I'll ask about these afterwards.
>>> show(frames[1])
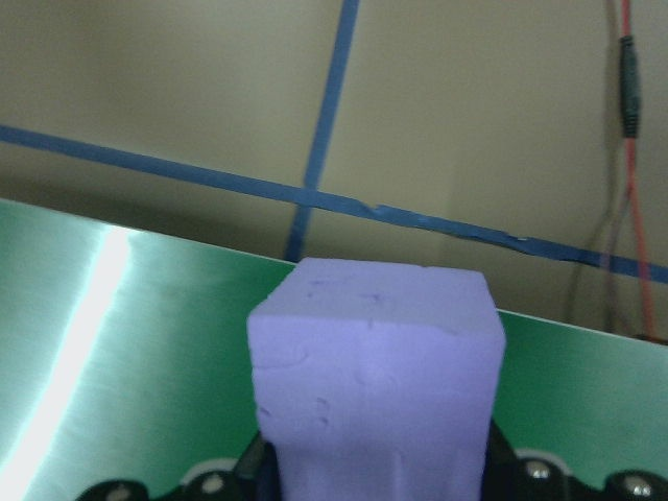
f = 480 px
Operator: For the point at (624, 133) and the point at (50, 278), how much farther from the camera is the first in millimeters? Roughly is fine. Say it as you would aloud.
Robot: seventy-eight millimetres
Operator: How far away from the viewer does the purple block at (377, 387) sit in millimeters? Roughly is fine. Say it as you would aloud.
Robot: one hundred thirteen millimetres
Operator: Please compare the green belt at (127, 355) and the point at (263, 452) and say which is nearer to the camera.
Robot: the point at (263, 452)
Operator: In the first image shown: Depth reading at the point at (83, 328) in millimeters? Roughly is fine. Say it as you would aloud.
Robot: two hundred nineteen millimetres
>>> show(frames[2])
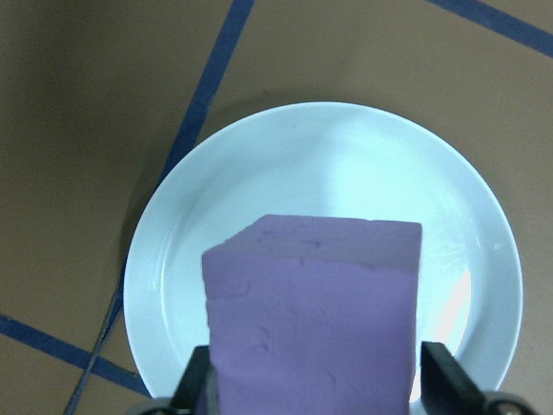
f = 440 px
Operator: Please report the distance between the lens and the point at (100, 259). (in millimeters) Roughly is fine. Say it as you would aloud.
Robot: two hundred thirty-four millimetres
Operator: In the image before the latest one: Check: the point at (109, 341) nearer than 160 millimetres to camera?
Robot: nope
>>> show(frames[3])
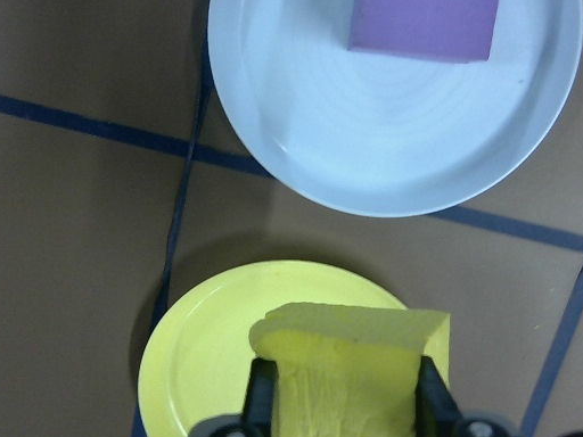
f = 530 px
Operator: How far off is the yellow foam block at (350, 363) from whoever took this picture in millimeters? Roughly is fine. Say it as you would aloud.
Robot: one hundred forty-eight millimetres
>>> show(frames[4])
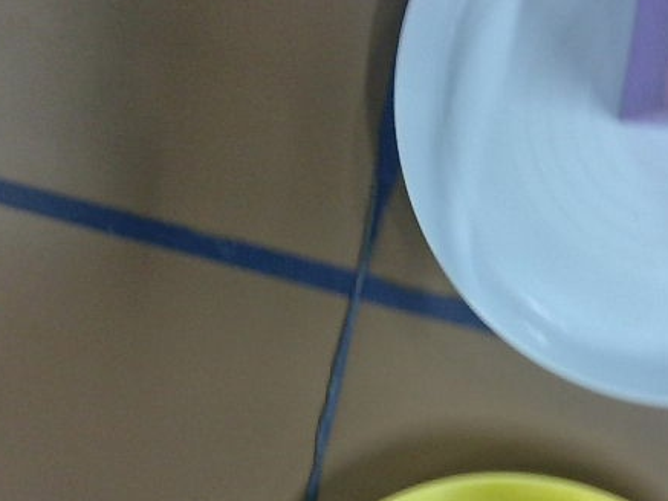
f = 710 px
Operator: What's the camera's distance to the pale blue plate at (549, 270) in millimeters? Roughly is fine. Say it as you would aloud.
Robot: two hundred forty-one millimetres
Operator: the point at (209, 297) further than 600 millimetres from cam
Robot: nope
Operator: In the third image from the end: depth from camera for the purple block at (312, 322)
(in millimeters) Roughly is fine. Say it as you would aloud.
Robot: one hundred twenty-two millimetres
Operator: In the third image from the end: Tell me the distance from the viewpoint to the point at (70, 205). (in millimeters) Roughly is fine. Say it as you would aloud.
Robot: two hundred thirty-two millimetres
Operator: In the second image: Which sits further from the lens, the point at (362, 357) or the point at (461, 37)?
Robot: the point at (461, 37)
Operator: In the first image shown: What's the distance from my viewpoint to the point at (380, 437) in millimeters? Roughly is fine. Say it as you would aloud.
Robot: one hundred seventeen millimetres
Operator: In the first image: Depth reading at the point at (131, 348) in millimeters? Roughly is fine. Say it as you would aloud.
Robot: two hundred nineteen millimetres
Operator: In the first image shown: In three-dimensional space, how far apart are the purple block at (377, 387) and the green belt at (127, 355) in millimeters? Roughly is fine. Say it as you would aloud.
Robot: one hundred fifty-one millimetres
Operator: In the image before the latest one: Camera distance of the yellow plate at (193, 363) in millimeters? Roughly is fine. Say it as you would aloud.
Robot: three hundred thirty-eight millimetres
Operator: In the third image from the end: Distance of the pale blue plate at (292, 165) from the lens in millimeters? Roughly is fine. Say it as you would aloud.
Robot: two hundred twenty-two millimetres
